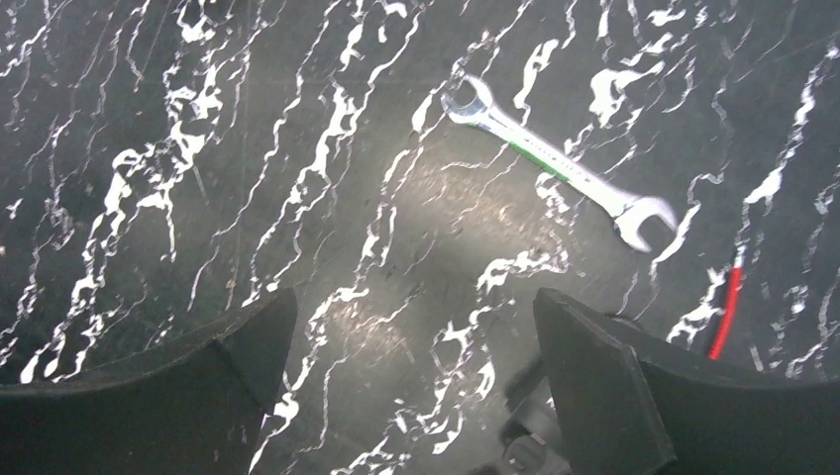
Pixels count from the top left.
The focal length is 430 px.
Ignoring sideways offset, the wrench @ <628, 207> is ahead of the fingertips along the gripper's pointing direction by 12.4 cm.
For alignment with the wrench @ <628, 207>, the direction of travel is right.
